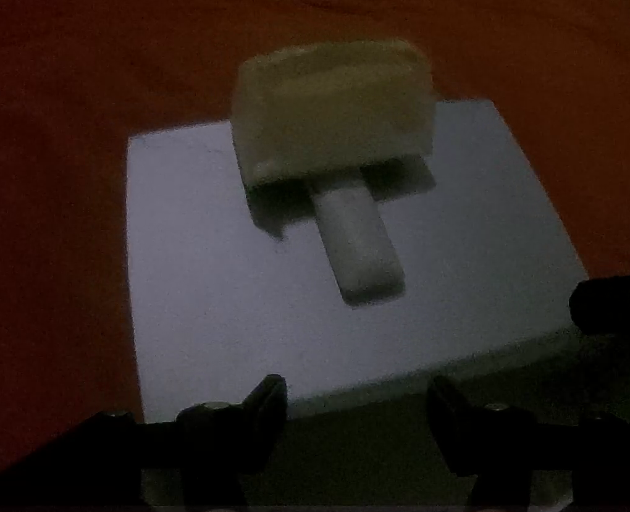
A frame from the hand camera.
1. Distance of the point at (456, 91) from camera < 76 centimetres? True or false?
True
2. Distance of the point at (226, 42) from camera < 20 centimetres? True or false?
False
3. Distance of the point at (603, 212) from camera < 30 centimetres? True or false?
False
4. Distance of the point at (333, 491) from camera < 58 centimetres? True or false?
True
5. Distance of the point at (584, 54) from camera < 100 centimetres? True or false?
True
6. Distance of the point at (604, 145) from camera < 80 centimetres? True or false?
True
